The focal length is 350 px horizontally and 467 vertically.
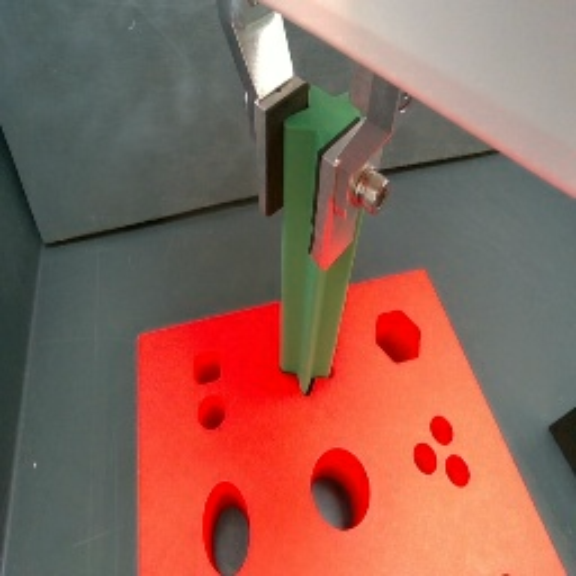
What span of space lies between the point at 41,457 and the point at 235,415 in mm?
155

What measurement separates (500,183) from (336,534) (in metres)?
0.39

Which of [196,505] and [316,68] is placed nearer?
[196,505]

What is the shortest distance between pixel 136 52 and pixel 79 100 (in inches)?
2.51

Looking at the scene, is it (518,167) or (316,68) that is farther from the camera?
(518,167)

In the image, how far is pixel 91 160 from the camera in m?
0.34

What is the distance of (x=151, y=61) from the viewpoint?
343 millimetres

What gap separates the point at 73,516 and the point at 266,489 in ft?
0.47

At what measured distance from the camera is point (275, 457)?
0.22m

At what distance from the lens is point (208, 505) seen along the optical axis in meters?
0.21

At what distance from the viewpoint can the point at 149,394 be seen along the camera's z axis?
234mm

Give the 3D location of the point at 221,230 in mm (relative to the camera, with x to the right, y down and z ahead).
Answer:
(-63, -47, 371)

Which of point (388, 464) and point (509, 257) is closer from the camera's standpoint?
point (388, 464)

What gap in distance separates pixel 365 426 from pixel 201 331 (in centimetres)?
12.5

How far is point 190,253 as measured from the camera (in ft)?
1.17

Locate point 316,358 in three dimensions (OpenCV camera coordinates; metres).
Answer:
(0.021, 0.031, 0.215)

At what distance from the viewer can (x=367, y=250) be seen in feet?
1.20

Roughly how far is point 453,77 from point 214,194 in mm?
331

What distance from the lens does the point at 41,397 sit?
281 millimetres

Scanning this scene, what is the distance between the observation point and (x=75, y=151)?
34.0cm

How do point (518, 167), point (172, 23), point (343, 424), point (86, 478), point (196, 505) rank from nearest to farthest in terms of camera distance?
1. point (196, 505)
2. point (343, 424)
3. point (86, 478)
4. point (172, 23)
5. point (518, 167)

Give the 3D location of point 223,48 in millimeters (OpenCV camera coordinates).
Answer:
(-58, -184, 355)

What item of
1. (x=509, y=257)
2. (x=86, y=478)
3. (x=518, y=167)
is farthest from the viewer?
(x=518, y=167)
